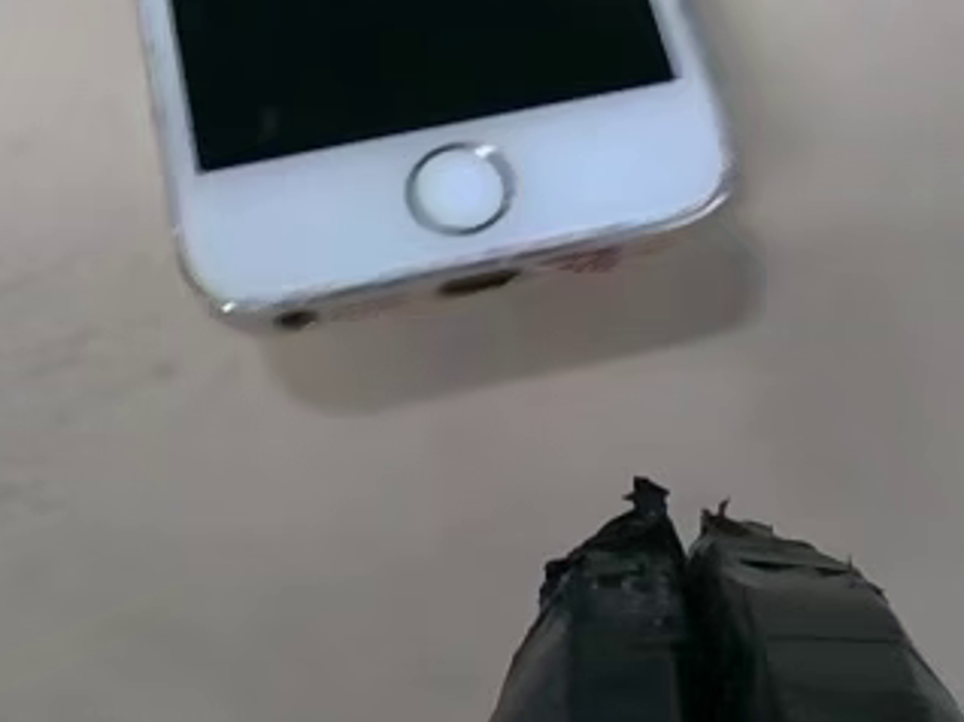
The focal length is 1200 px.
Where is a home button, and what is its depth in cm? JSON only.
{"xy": [459, 192], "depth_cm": 12.3}
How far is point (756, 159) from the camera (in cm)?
13.0
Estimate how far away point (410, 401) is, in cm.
12.3
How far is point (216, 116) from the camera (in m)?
0.123
